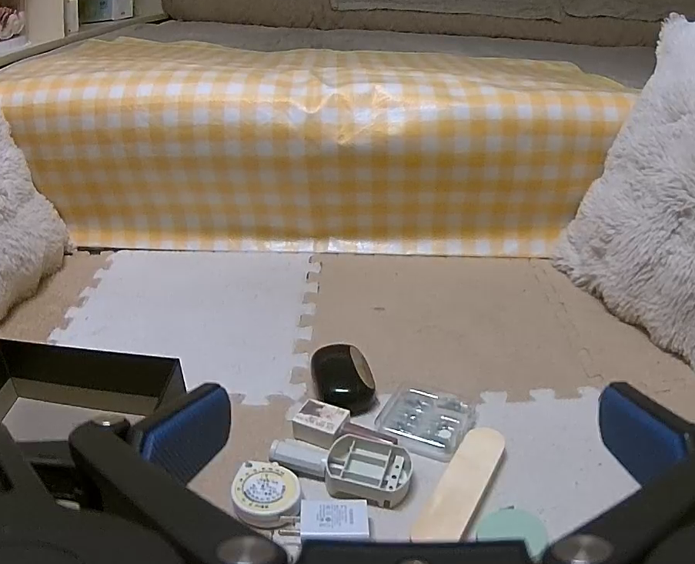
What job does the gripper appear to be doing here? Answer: It seems to be picking up small items from the floor, perhaps to put them in the open box.
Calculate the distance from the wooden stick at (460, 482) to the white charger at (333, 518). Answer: 10.2 centimeters
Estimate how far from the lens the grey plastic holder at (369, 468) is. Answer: 42.2 centimeters
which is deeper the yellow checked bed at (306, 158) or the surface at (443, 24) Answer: The surface at (443, 24)
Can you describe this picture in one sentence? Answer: A gripper with blue pads is held over a group of small household items on foam floor mats, with an open dark box at the left, fluffy white cushions at the sides and a yellow checked cloth draped over a seat behind.
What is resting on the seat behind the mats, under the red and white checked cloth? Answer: The checked cloth is yellow and white, not red and white, and whatever is under it can't be seen beyond the seat it drapes over.
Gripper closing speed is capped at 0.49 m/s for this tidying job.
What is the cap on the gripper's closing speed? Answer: The closing speed is capped at 0.49 m/s.
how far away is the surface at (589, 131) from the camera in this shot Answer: 65.3 centimeters
